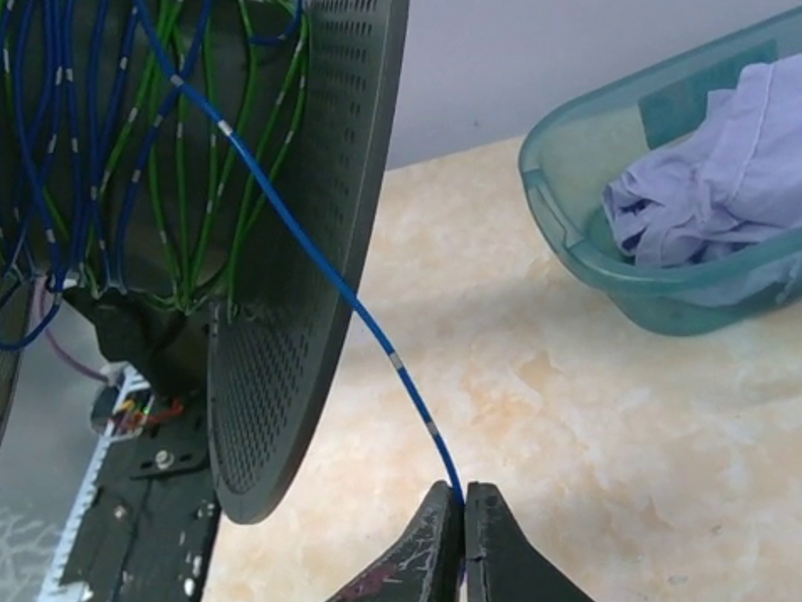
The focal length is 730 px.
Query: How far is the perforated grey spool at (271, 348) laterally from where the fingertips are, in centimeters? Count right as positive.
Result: -4.5
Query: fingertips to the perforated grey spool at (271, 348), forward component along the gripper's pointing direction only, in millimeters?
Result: 34
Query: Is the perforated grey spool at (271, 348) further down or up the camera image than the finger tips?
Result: up
